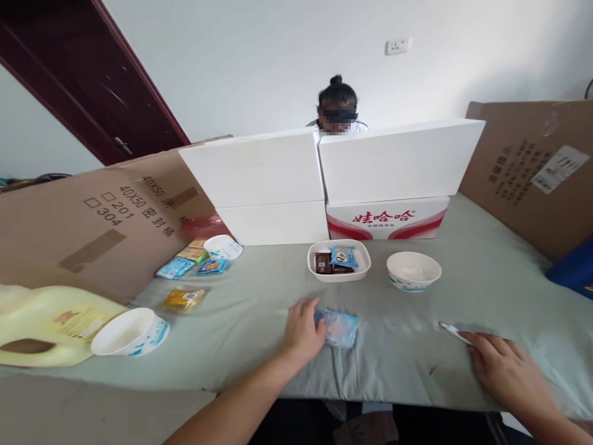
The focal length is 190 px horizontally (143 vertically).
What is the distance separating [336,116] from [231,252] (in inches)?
36.73

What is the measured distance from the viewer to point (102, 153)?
5.942ft

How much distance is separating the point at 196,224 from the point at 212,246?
0.256 metres

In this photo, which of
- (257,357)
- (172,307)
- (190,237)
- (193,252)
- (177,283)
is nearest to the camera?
(257,357)

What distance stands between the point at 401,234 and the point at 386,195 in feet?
0.668

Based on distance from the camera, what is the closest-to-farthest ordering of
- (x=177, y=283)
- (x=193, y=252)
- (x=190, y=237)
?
(x=177, y=283), (x=193, y=252), (x=190, y=237)

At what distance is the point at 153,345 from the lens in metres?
0.455

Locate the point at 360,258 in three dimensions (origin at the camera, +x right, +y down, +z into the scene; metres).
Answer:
(0.198, 0.145, 0.578)

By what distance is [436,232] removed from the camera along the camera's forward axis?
603 mm

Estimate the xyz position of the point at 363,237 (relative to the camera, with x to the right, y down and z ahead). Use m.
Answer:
(0.234, 0.068, 0.657)

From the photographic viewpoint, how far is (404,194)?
50.6 cm

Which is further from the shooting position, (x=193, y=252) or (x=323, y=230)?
(x=193, y=252)

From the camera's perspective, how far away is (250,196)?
1.872 ft

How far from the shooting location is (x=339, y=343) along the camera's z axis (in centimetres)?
37.2

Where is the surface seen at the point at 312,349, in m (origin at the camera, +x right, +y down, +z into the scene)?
(0.030, 0.296, 0.334)

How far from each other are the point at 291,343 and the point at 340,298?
18.4 cm

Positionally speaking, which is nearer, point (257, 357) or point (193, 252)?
point (257, 357)

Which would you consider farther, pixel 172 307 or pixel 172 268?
pixel 172 268

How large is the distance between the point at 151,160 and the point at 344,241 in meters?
0.757

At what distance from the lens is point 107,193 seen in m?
0.598

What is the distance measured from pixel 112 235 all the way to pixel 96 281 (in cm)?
16.5

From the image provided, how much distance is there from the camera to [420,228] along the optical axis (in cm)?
58.4

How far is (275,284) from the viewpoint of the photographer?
1.807 feet
